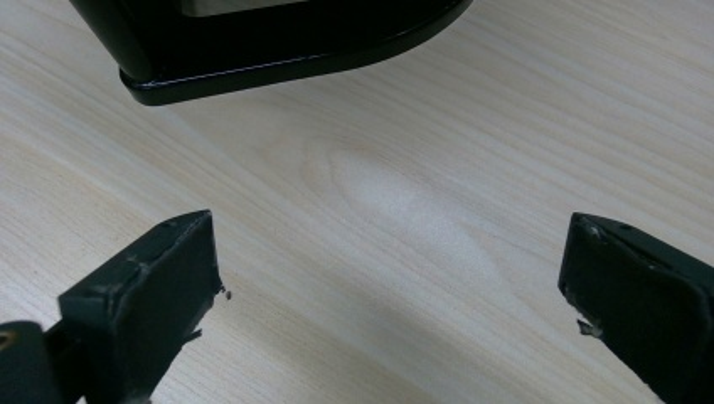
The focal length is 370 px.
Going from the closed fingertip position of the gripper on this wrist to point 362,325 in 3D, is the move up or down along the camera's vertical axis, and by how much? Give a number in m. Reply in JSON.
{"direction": "down", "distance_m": 0.043}

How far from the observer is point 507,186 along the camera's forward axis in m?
0.171

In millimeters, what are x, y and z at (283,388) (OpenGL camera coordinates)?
(-27, -70, -138)

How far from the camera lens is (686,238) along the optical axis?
167mm

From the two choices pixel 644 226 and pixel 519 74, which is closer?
pixel 644 226

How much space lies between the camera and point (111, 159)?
0.165 meters

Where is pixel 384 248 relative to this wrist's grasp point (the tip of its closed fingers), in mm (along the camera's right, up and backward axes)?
(3, -14, -46)

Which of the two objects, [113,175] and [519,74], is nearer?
[113,175]

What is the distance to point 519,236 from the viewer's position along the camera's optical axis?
0.535ft

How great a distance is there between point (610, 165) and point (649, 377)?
0.452 feet

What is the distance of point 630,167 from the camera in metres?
0.178

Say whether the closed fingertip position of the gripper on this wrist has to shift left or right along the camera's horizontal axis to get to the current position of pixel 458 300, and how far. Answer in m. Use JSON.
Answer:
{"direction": "right", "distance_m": 0.034}

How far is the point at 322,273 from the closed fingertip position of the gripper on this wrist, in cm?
5.2

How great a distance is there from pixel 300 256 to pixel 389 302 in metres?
0.042

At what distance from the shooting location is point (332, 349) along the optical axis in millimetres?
143

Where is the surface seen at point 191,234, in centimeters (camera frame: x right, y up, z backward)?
(-3.5, -0.7, -7.7)

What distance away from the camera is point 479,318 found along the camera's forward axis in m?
0.150

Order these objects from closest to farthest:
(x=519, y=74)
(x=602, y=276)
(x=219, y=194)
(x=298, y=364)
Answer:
(x=602, y=276), (x=298, y=364), (x=219, y=194), (x=519, y=74)

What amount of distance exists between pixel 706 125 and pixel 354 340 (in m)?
0.209

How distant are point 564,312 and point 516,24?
0.156 metres

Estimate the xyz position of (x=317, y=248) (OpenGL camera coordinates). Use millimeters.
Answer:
(-17, -20, -156)

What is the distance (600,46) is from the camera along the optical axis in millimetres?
203

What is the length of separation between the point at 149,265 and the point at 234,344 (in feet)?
0.294

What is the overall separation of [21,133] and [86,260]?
0.238ft

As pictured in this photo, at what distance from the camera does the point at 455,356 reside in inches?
5.70

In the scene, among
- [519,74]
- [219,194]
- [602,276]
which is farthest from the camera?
[519,74]

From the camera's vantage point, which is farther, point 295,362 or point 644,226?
point 644,226
